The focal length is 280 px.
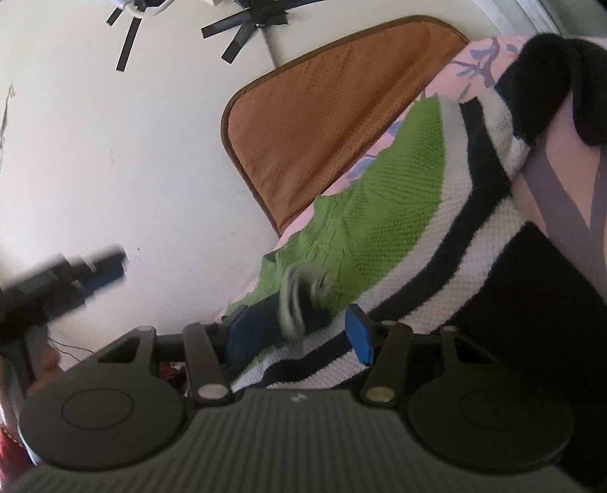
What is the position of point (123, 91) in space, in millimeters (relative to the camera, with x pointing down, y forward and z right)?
(-224, 308, -256)

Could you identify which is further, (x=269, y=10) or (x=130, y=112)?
(x=130, y=112)

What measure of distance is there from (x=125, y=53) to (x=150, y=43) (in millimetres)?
48

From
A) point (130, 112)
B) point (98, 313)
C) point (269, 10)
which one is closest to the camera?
point (269, 10)

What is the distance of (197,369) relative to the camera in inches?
2.57

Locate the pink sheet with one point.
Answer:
(478, 65)

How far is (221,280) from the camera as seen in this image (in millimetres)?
483

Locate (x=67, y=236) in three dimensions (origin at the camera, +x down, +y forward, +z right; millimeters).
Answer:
(-19, 450, -489)

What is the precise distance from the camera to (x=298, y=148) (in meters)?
0.33

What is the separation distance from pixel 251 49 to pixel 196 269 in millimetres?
358

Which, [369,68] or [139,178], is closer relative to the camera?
[369,68]

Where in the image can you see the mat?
[334,114]

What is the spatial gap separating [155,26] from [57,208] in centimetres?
40.2

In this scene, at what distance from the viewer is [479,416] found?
0.139ft

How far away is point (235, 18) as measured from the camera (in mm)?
260

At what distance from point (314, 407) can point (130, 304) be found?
0.62 metres

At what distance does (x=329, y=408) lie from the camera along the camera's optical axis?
0.05 m

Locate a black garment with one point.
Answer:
(546, 76)

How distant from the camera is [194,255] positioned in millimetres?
453

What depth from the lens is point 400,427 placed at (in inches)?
1.75
